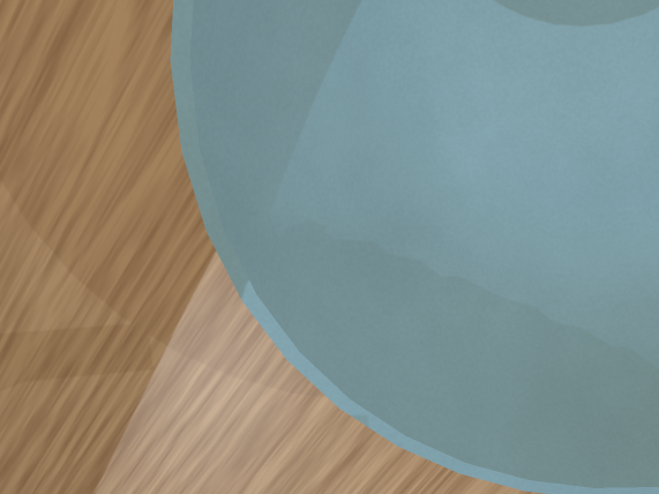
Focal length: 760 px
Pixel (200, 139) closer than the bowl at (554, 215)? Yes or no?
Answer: yes
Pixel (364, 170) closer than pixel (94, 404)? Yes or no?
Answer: yes
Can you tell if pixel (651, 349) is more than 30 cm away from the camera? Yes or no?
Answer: no
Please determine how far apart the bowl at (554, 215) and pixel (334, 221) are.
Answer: 5.3 cm
